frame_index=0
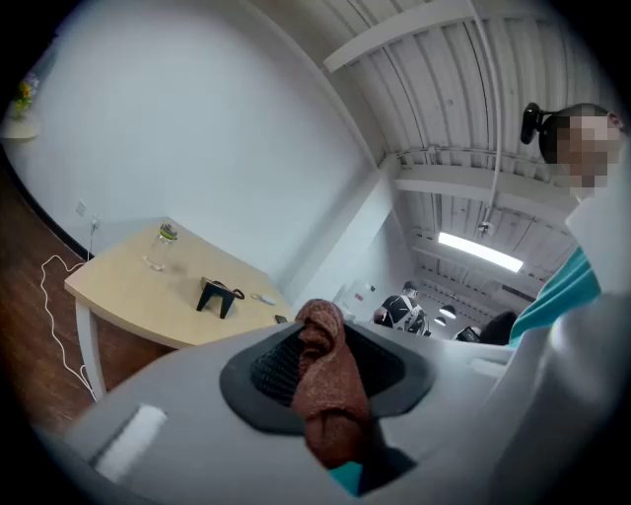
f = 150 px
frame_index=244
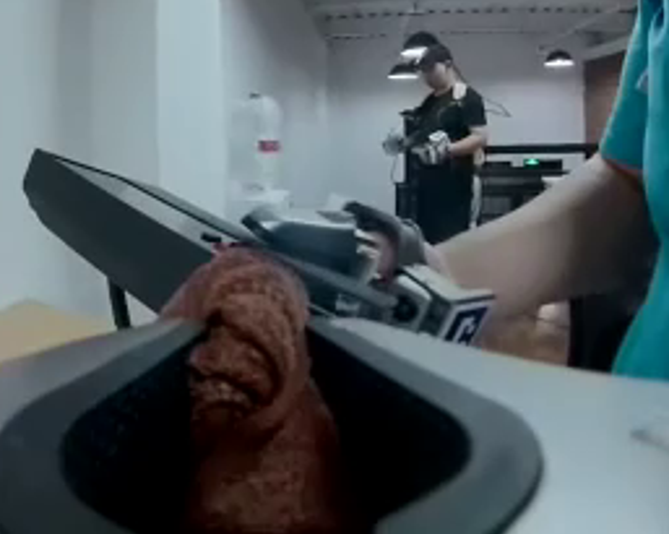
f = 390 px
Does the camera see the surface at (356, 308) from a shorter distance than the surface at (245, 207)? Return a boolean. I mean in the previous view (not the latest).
False
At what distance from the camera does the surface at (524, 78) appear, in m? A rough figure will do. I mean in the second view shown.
Relative to the camera, the surface at (524, 78) sits at a depth of 4.2 m.
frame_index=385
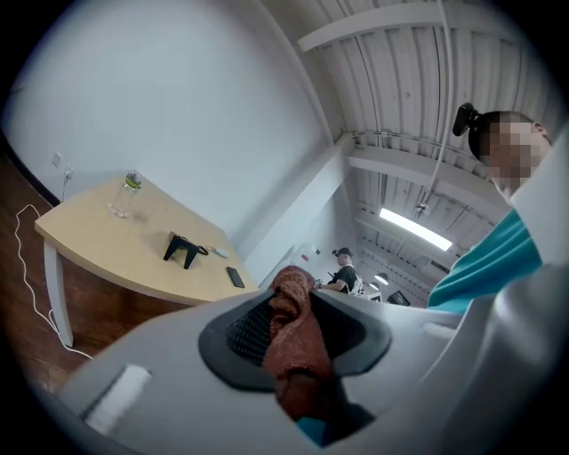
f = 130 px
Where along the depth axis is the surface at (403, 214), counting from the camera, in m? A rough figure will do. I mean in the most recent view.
The picture puts the surface at (403, 214) at a depth of 2.1 m.
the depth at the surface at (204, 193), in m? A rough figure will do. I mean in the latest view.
The depth of the surface at (204, 193) is 1.1 m.
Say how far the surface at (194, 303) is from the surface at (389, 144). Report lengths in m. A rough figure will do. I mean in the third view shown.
The estimated distance from the surface at (389, 144) to the surface at (194, 303) is 2.4 m.
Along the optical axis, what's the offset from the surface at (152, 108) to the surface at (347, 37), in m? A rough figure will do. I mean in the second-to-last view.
Relative to the camera, the surface at (347, 37) is deeper than the surface at (152, 108) by 3.2 m.
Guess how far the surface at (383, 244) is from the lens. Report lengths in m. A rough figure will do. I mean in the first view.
The estimated depth of the surface at (383, 244) from the camera is 2.5 m.
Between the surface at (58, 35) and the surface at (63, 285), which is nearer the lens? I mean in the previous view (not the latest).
Of the surface at (63, 285) and the surface at (58, 35), the camera is closer to the surface at (58, 35).
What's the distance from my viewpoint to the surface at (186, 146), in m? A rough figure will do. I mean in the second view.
The distance between the lens and the surface at (186, 146) is 1.1 m.
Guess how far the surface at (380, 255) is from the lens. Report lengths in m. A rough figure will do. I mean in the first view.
The camera depth at the surface at (380, 255) is 2.5 m.
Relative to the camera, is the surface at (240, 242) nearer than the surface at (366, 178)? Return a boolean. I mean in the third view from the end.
True
